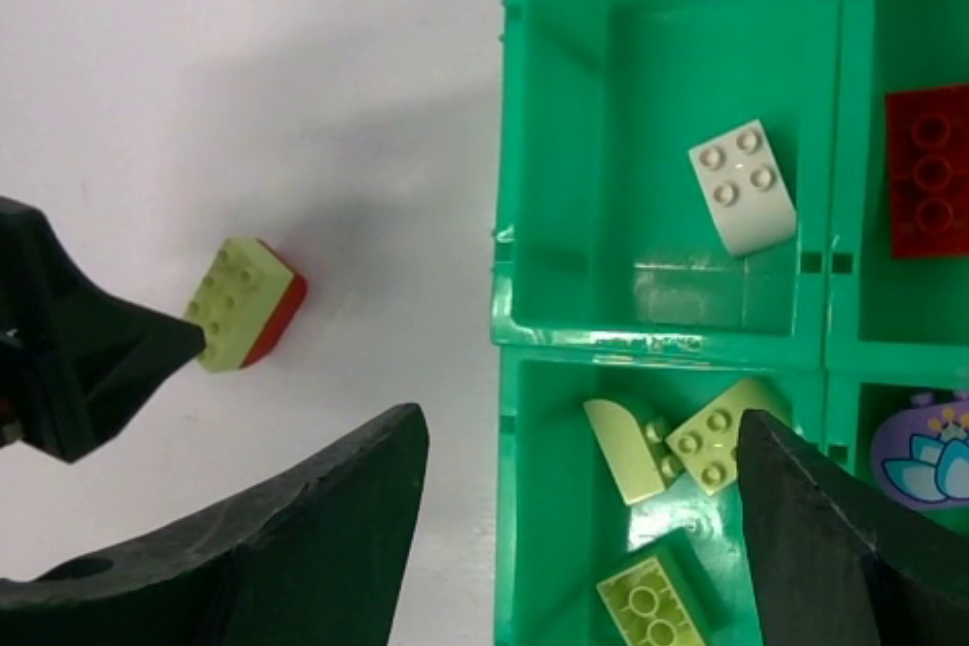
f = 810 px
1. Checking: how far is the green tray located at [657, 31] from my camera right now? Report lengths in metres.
0.356m.
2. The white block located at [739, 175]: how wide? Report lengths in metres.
0.029m.
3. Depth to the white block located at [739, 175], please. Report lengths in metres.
0.323m.
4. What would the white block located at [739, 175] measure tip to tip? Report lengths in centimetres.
4.8cm.
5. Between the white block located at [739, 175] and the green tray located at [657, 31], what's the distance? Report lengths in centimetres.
8.3cm.
